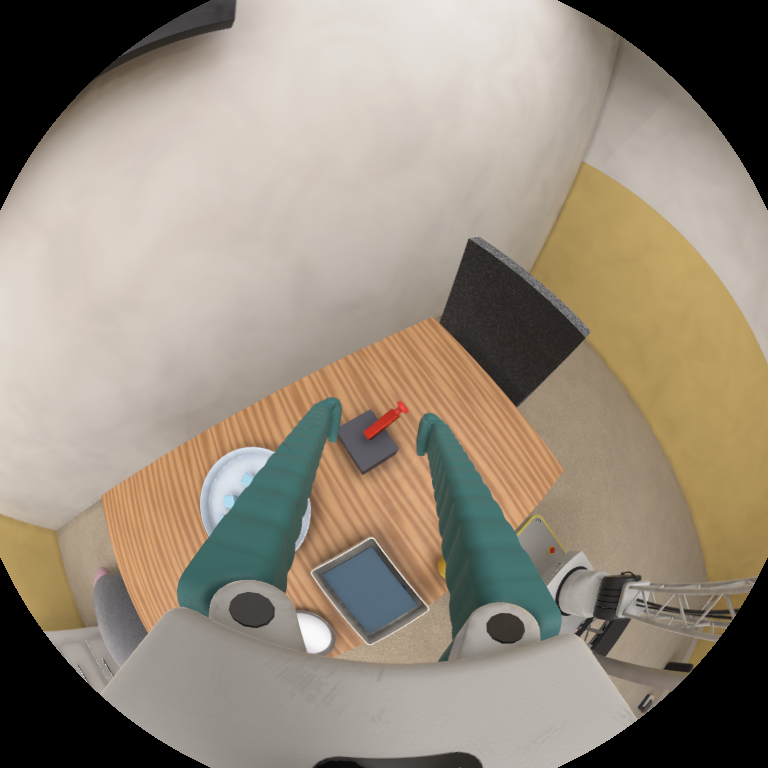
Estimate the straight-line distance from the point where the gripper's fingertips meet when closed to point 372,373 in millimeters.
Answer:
433

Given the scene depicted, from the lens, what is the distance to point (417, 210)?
3.217 ft

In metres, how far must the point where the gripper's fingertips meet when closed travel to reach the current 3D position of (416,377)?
0.447

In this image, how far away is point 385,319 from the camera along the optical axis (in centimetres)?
155.3

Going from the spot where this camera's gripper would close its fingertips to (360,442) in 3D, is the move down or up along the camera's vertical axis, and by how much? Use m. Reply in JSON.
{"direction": "down", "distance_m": 0.084}

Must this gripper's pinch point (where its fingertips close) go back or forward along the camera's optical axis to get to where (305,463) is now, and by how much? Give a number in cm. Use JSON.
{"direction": "back", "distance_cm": 17.7}

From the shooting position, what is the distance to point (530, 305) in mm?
618

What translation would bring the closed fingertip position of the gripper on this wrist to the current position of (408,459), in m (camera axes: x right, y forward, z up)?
(0.066, 0.308, -0.137)

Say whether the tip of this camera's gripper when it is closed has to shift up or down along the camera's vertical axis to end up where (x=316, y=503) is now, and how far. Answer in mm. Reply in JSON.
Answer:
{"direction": "down", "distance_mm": 228}

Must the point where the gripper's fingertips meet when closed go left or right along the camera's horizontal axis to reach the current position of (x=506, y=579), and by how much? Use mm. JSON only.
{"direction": "right", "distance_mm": 41}

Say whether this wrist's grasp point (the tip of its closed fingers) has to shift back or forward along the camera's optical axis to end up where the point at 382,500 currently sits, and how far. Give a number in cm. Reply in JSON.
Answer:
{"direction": "forward", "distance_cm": 25.1}

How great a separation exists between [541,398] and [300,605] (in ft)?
6.162

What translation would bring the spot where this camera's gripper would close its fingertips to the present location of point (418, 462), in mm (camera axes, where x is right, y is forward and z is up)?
(91, 306, -144)

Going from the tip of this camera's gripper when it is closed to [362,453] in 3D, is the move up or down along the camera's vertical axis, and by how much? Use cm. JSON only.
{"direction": "down", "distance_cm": 10.6}

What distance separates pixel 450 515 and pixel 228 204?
90.4 centimetres

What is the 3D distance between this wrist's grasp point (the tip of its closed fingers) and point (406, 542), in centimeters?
37.8

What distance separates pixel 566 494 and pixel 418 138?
6.891ft

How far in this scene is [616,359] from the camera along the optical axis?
179.8 cm

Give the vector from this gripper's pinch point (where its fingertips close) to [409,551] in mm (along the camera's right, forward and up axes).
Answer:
(64, 193, -333)

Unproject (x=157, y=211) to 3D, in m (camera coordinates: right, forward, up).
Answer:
(-0.647, 0.392, 0.493)
